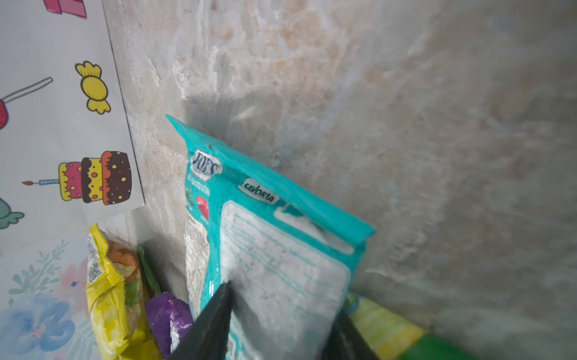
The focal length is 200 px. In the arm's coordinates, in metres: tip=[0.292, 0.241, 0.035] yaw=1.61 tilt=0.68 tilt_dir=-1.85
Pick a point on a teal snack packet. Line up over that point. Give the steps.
Teal snack packet: pixel (279, 243)
Going straight down, the gripper lands at: (277, 295)
Error right in the picture ≈ 0.008 m
Error up in the picture ≈ 0.034 m
Picture right, in the arm's axes = (cos(yaw), sin(yaw)) = (cos(1.61), sin(1.61)) = (-0.039, 0.999)
Picture up, in the arm's axes = (-sin(yaw), cos(yaw)) = (-0.999, -0.039)
Move = error right * picture right + error up * picture up = 0.008 * (-0.039, 0.999) + 0.034 * (-0.999, -0.039) = (-0.034, 0.007) m
Target = tip + move = (0.292, 0.241) + (-0.034, 0.007) = (0.258, 0.248) m
Length of the move = sqrt((-0.034)^2 + 0.007^2) = 0.035 m
Already lined up (within 0.02 m)? 0.035 >= 0.02, so no
